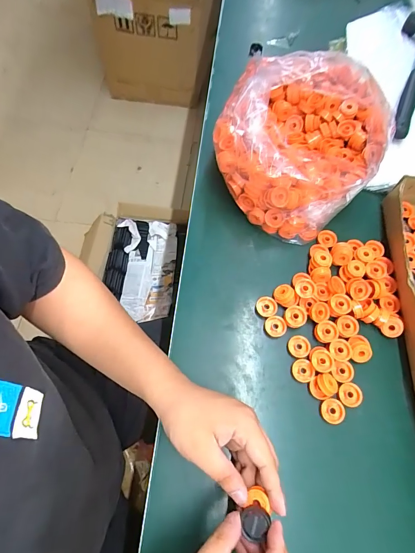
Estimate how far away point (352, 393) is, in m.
0.369
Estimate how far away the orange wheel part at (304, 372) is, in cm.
37.8
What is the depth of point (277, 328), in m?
0.397
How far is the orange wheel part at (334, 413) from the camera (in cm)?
36.6
